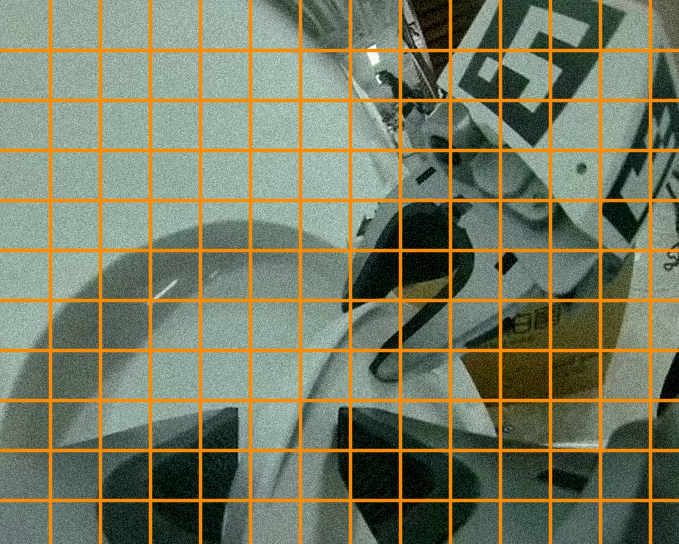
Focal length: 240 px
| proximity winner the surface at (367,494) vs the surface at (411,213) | The surface at (367,494). |
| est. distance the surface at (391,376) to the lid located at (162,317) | 14 centimeters. |
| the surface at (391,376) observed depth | 13 centimeters. |
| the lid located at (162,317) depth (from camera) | 12 centimeters. |
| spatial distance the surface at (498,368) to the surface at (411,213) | 78 centimeters. |
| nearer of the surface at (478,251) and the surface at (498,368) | The surface at (478,251). |
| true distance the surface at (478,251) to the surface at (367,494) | 11 centimeters. |
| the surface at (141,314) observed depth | 10 centimeters. |
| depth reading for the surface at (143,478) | 3 centimeters. |
